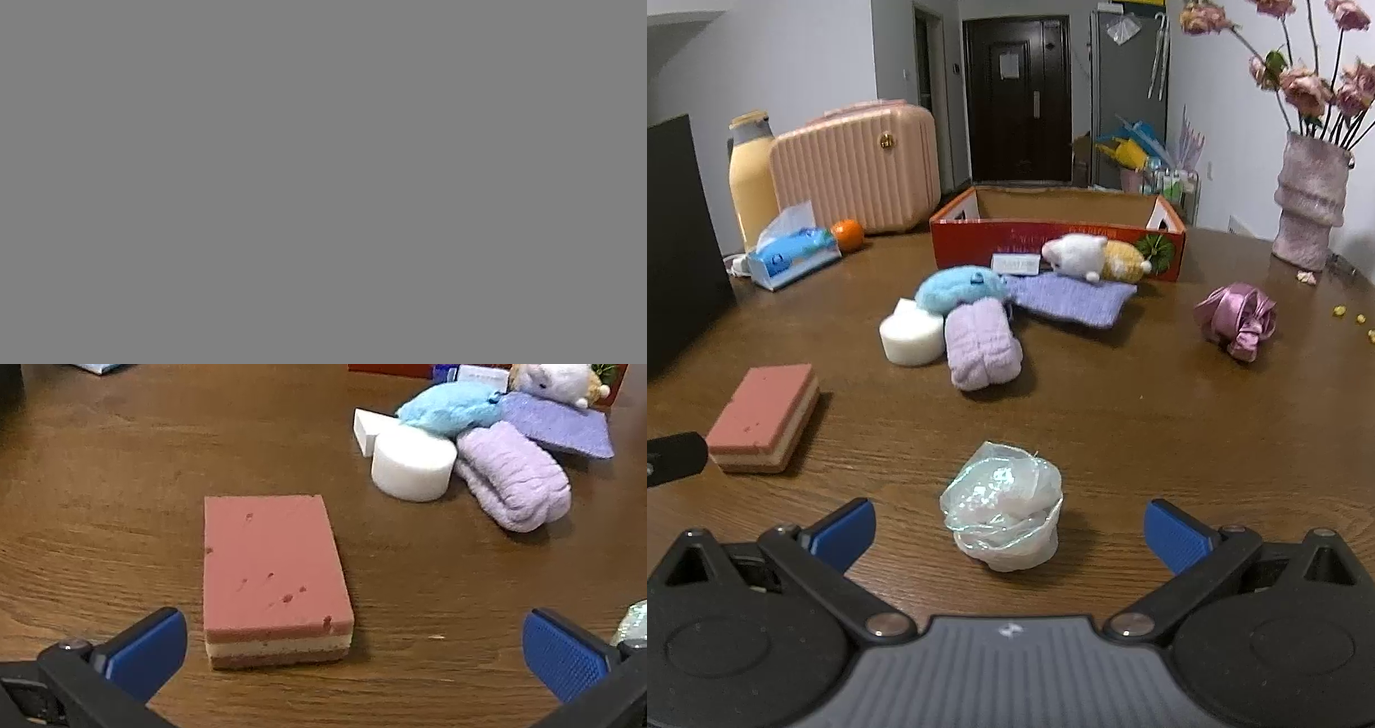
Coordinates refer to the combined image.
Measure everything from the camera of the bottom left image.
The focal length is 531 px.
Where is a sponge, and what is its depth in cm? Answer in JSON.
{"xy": [275, 576], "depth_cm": 25.6}
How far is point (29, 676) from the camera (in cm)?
8.1
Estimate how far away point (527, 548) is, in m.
0.35
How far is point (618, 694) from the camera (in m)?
0.07
